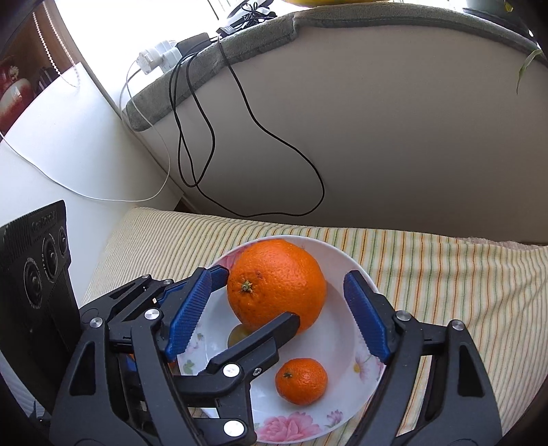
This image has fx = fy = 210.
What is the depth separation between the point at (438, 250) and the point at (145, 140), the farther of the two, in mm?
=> around 275 mm
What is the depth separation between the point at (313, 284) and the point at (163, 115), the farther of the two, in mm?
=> around 200 mm
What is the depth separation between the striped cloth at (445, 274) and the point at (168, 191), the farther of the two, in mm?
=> around 408 mm
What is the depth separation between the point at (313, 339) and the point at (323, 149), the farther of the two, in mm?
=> around 150 mm
